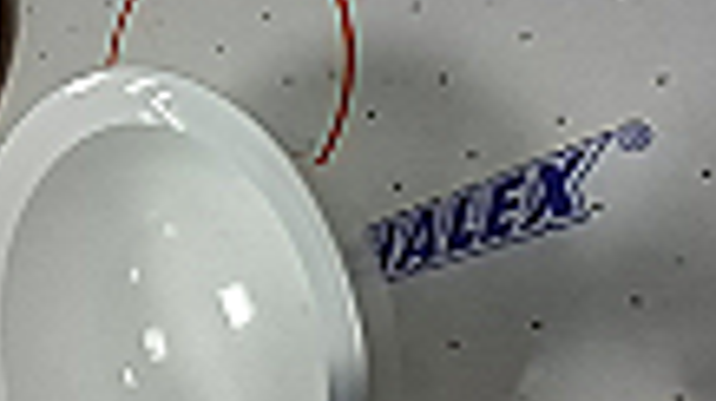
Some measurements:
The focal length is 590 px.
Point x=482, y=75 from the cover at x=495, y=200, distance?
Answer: about 36 millimeters
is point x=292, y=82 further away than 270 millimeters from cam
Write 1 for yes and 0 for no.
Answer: 0
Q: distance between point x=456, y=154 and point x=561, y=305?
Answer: about 51 millimeters
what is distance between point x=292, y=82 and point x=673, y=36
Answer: about 116 millimeters
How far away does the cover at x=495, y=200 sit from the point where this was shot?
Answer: about 171 millimeters
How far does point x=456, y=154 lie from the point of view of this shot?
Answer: about 177 millimeters
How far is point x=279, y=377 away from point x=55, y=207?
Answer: about 89 millimeters
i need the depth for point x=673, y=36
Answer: about 149 millimeters
